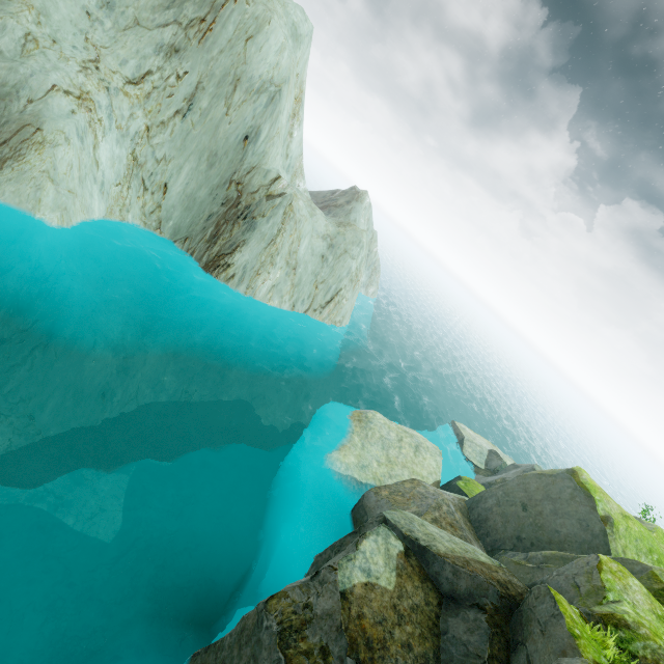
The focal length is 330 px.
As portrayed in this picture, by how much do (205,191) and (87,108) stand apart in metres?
5.82

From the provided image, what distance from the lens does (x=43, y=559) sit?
9344 millimetres

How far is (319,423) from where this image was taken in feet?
55.3

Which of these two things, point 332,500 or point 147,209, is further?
point 147,209

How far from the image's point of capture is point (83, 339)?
1518 cm

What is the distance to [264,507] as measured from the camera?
14984 mm

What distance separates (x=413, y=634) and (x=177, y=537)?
9.31 meters

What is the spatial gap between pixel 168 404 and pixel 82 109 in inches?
579

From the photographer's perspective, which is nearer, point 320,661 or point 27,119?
point 320,661

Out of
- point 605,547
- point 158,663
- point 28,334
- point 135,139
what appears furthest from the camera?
point 135,139

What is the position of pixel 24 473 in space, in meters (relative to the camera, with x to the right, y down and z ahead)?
(-13.30, 6.13, 14.36)

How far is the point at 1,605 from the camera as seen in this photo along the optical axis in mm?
8305

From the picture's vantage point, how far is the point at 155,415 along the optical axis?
62.7ft

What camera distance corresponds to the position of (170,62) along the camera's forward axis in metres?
16.2

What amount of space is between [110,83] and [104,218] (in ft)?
19.3

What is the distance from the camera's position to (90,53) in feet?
47.2

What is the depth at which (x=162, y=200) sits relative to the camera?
18.1 m

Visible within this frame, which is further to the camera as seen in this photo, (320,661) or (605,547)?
(605,547)

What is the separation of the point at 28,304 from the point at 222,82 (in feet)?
46.1

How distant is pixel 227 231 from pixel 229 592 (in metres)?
16.8

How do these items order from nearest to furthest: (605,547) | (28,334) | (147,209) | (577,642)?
(577,642)
(605,547)
(28,334)
(147,209)

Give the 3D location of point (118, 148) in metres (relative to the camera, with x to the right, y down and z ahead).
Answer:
(-10.19, -8.75, 15.87)

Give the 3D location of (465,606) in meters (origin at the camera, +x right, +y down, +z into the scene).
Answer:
(2.69, 5.53, 6.70)
